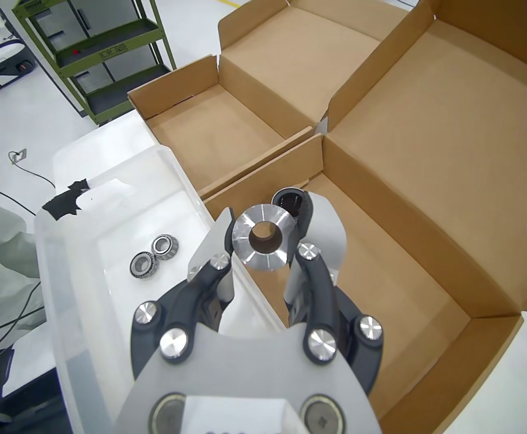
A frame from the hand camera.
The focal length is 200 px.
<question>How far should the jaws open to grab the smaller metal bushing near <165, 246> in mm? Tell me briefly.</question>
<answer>Around 39mm across.</answer>
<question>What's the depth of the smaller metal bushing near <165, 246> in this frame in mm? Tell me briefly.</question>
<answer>298mm, roughly.</answer>
